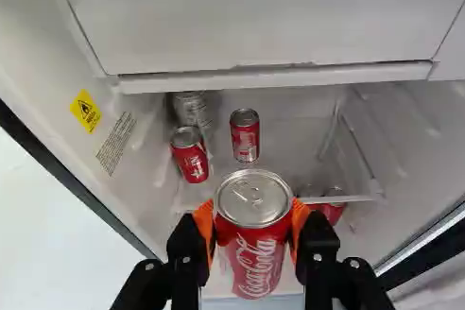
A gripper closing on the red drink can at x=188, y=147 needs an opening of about 54 millimeters.
